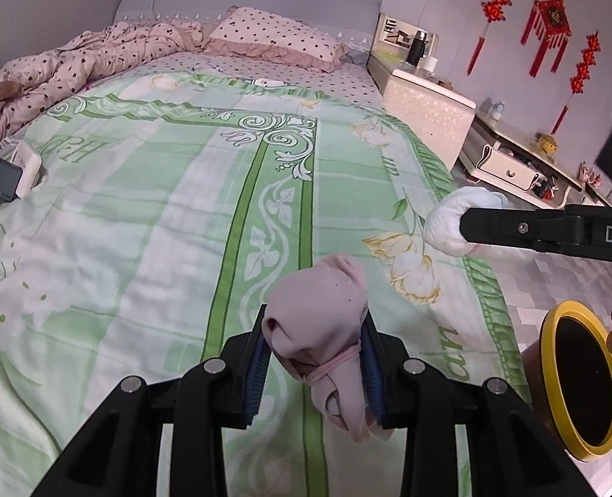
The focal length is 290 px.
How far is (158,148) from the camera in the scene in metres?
0.420

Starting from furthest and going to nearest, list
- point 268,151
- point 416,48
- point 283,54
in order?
point 416,48, point 283,54, point 268,151

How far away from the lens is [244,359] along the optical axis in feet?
0.271

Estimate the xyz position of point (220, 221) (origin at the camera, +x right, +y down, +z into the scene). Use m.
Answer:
(-0.106, -0.034, 0.340)

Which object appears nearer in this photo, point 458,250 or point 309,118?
point 458,250

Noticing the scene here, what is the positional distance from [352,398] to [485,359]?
0.244 m

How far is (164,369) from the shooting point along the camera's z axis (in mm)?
196

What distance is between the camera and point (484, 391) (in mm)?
63

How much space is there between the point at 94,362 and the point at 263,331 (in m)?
0.198

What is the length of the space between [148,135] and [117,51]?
1085 millimetres

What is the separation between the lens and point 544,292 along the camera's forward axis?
1161 mm

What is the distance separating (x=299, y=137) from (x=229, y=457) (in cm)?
51.5

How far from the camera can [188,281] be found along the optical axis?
27.1 cm

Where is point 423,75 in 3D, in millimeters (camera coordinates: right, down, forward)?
(580, -857, 1135)

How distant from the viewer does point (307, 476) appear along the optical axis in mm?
155

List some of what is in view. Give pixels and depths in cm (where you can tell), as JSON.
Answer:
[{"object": "yellow-rimmed bin", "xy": [584, 379]}, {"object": "crumpled pink cloth wad", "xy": [319, 310], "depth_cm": 9.2}, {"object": "green flowered bedspread", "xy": [152, 227], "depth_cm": 30.5}, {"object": "dotted pink quilt", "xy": [60, 75]}, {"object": "white nightstand", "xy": [425, 116], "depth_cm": 110.1}]

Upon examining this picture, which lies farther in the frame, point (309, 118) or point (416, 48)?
point (416, 48)

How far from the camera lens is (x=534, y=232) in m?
0.098
